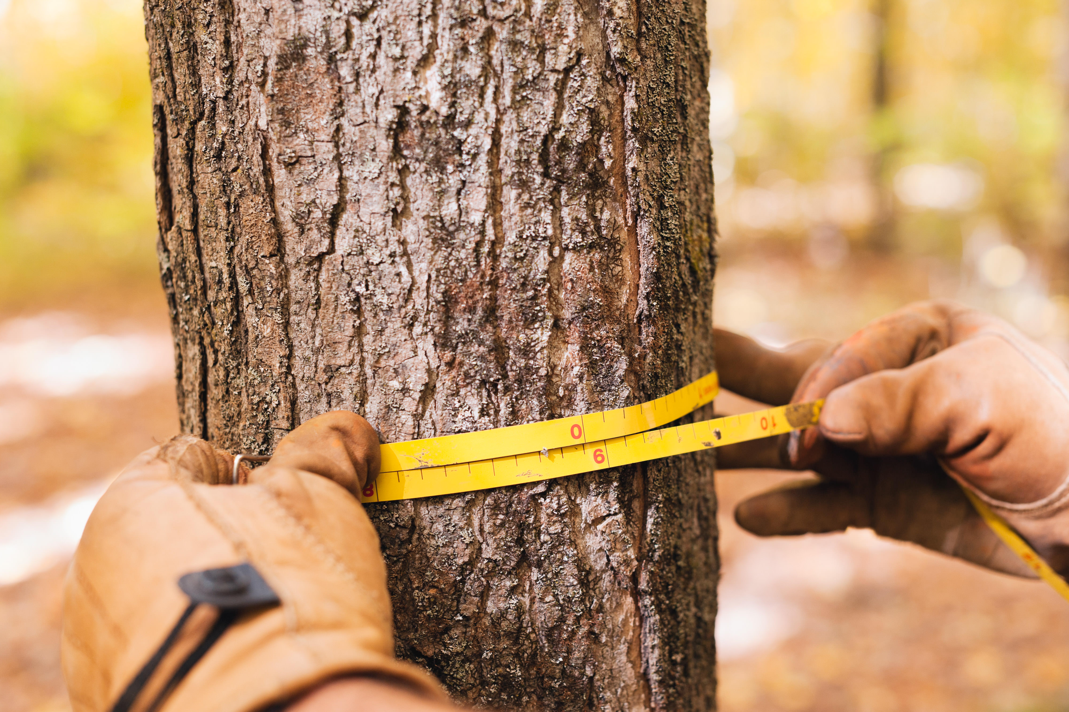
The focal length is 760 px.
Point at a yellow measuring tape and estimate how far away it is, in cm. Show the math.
Pixel: (572, 445)
Edge pixels: (364, 490), (819, 403)
Span in pixels = √((819 - 364)² + (490 - 403)²) = 463 px
True span ≈ 20.5 cm
Distance = focal length · true span / span in pixels = 760 · 20.5 / 463 = 33.7 cm
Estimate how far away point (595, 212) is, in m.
0.330
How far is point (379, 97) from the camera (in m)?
0.310
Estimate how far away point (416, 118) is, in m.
0.310
